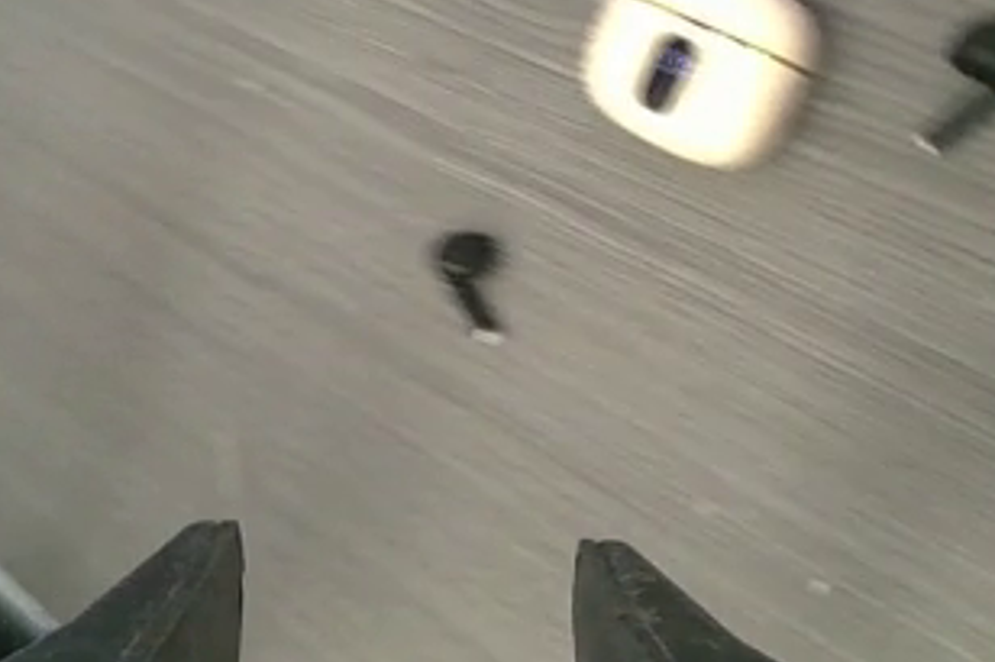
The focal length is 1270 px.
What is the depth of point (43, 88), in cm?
47.1
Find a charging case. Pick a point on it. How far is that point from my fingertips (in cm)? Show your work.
Where the fingertips would meet: at (401, 568), depth ≈ 14.9 cm
Charging case: at (738, 37), depth ≈ 29.1 cm
Forward = object depth - fingertip depth = 29.1 - 14.9 = 14.2 cm
Right of the fingertips ≈ 7.5 cm
Down from the fingertips ≈ -10.5 cm
Total distance = sqrt(forward^2 + right^2 + down^2) = sqrt(14.2^2 + 7.5^2 + (-10.5)^2) = 19.2 cm
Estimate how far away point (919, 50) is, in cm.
28.9
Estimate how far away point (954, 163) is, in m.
0.285
